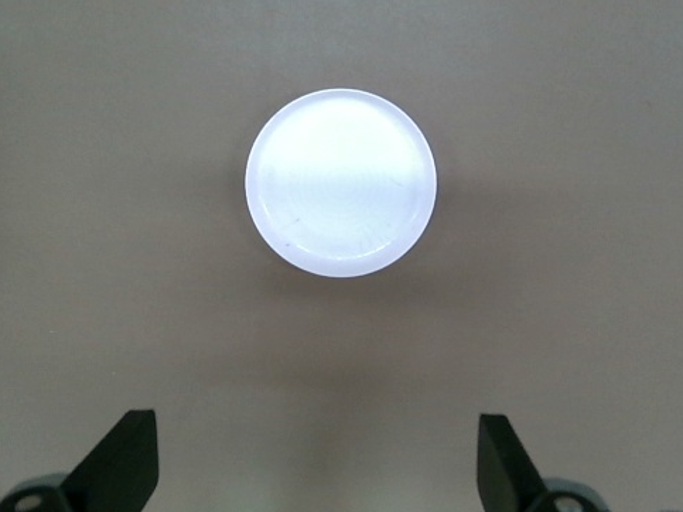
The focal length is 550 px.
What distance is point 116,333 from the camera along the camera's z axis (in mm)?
588

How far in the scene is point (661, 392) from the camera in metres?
0.60

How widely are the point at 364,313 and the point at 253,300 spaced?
0.379ft

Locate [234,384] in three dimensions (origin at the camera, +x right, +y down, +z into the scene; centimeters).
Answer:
(-11.6, 13.8, 60.3)

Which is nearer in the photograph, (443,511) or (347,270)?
(347,270)

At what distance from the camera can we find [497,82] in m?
0.51

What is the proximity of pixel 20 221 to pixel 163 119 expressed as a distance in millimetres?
182

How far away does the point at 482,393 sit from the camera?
602 mm

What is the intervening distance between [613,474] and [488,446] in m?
0.60

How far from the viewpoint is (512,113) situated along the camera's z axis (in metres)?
0.52

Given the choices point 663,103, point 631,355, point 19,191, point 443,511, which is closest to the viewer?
point 663,103

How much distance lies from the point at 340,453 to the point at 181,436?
0.18 meters

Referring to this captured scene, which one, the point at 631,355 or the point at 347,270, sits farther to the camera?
the point at 631,355

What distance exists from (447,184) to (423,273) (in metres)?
0.10

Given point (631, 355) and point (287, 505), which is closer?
point (631, 355)

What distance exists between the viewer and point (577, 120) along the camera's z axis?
1.699ft

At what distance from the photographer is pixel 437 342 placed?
58.6cm

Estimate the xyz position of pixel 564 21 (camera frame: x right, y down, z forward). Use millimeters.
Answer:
(209, -219, 492)

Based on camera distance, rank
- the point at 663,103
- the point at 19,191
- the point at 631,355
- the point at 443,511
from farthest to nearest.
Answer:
the point at 443,511, the point at 631,355, the point at 19,191, the point at 663,103

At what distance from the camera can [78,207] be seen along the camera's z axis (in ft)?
1.80

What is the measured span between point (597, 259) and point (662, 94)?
0.569ft

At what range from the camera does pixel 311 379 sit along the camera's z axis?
60.0 centimetres

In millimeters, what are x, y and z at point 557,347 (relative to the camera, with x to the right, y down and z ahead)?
(233, 98, 585)
